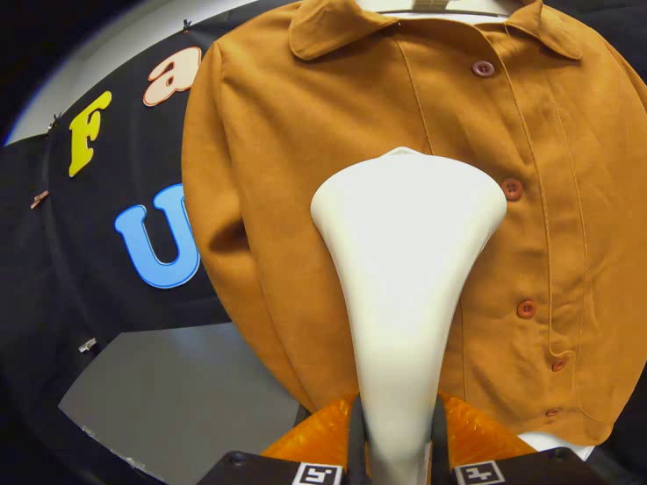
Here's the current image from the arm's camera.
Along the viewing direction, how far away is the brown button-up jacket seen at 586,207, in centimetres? around 14.6 cm
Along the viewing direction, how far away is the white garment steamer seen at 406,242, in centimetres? around 12.2 cm
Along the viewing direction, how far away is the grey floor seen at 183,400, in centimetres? around 26.9 cm
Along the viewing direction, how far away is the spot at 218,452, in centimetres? around 18.0 cm
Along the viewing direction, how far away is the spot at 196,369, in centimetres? around 33.1 cm
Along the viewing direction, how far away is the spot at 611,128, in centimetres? around 12.4 cm
